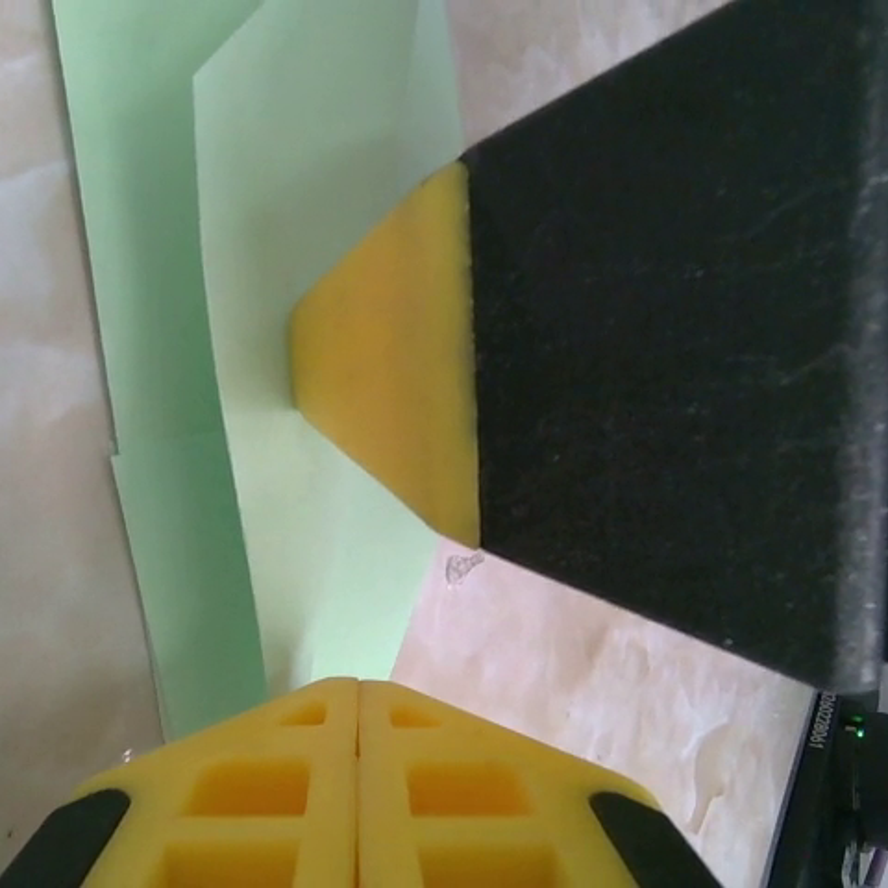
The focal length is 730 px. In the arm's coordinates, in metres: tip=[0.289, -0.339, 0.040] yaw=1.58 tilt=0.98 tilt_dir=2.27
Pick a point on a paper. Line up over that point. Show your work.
Paper: pixel (326, 111)
Spot straight below the gripper: (237, 687)
Error right in the picture ≈ 0.016 m
Error up in the picture ≈ 0.098 m
Picture right, in the arm's axes = (cos(yaw), sin(yaw)) = (cos(1.58), sin(1.58)) = (-0.009, 1.000)
Picture up, in the arm's axes = (-sin(yaw), cos(yaw)) = (-1.000, -0.009)
Move = error right · picture right + error up · picture up = 0.016 · (-0.009, 1.000) + 0.098 · (-1.000, -0.009) = (-0.098, 0.015) m
New position = tip + move = (0.289, -0.339) + (-0.098, 0.015) = (0.191, -0.324) m
Distance to move = √((-0.098)² + 0.015²) = 0.099 m
Lined up already (within 0.02 m)? 0.099 ≥ 0.02, so no
